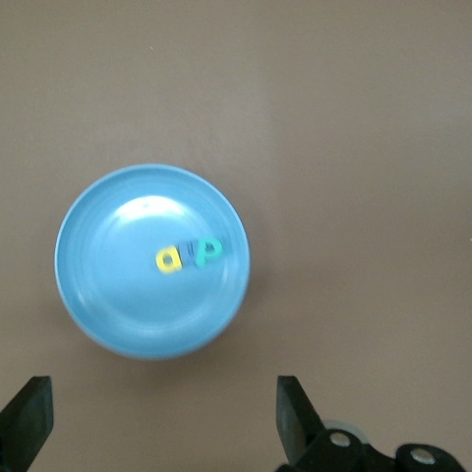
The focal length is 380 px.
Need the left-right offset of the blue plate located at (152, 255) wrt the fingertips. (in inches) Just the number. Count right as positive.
-1.2
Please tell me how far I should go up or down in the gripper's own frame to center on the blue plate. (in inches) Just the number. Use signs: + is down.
-1.0
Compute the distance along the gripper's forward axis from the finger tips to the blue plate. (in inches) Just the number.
9.6
